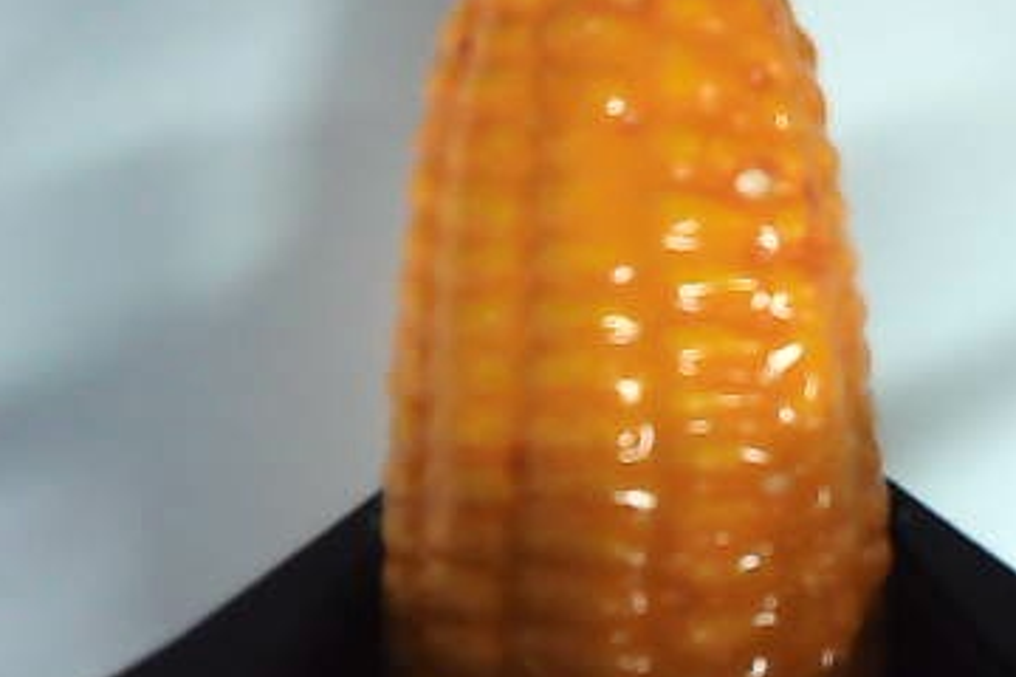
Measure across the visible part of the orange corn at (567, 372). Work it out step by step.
Real span: about 3.8 cm
Edges: (396, 372), (865, 372)
Span in pixels = 865 - 396 = 469 px
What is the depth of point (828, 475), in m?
0.098
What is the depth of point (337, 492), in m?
0.174
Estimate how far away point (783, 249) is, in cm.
9.9
